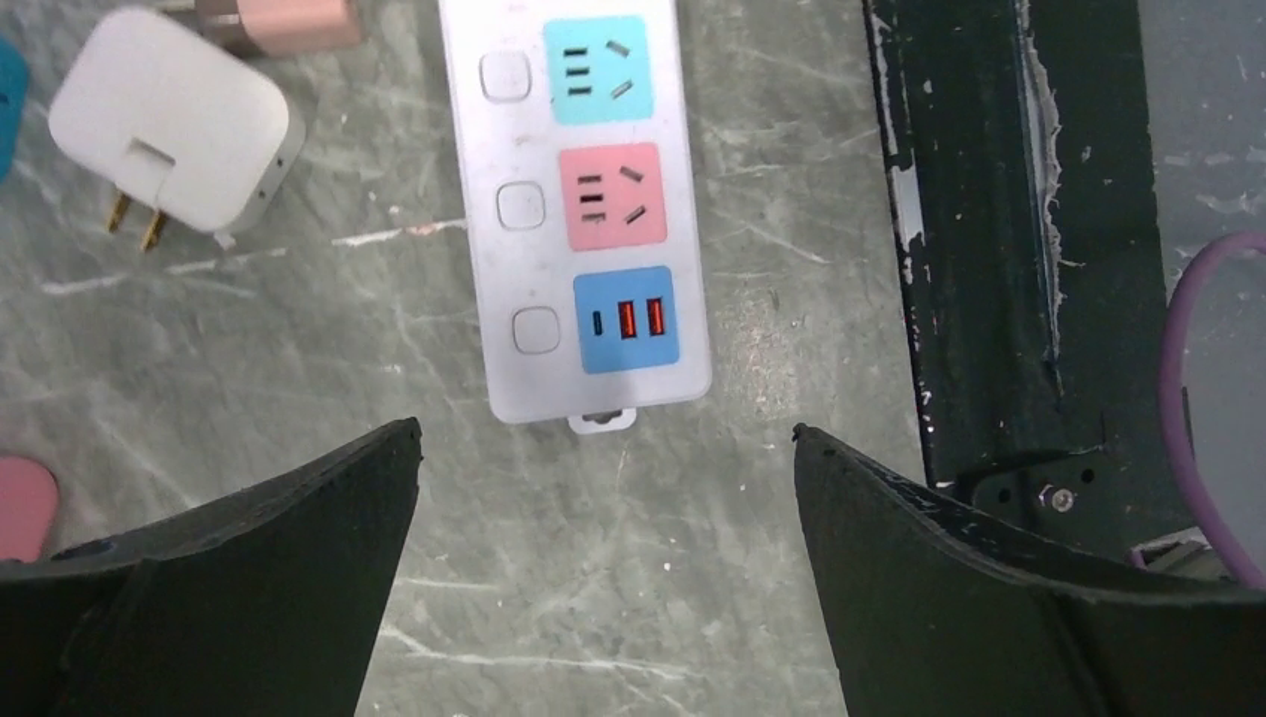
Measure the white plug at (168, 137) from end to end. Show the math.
True size ≈ 7.5 cm
Opposite edges: (111, 231), (222, 50)
Apparent size = √((222 − 111)² + (231 − 50)²) = 212 px
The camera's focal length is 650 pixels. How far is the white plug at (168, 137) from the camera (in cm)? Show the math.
Depth = focal length × true size ÷ apparent size = 650 × 7.5 ÷ 212 = 23.0 cm
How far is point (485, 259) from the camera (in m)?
0.214
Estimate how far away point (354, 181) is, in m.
0.235
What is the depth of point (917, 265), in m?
0.267
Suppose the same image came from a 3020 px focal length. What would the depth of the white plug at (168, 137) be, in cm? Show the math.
Depth = focal length × true size ÷ apparent size = 3020 × 7.5 ÷ 212 = 106.8 cm
